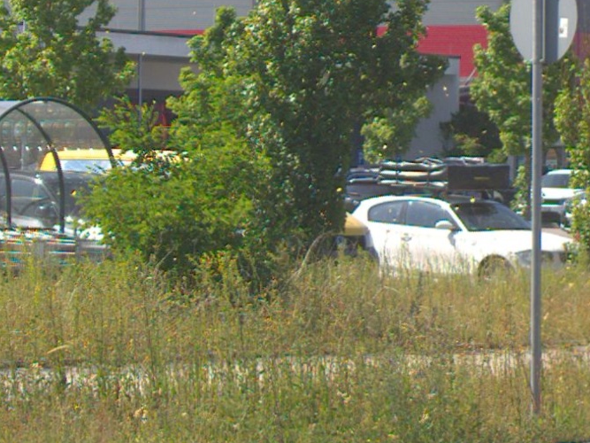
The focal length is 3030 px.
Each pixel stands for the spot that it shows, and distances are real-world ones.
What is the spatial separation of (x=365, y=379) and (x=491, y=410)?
708 millimetres

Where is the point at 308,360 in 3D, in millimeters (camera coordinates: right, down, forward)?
(72, 736, 16246)

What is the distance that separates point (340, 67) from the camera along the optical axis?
34.9 m

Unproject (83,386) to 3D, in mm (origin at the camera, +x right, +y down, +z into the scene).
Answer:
(-1171, 912, 16813)

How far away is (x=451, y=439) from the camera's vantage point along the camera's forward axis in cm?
1630

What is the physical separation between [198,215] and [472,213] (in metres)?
17.6

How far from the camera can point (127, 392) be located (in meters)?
16.9

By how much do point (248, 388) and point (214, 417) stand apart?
6.28 feet

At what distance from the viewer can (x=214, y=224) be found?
82.3 ft

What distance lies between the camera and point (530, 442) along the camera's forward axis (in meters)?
16.4

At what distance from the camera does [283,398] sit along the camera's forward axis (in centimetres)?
1602

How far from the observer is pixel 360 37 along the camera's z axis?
34399 millimetres

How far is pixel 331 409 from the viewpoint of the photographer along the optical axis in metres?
16.0

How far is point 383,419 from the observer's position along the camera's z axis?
16.4m

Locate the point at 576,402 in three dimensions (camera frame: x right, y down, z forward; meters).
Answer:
(1.62, 1.03, 17.56)
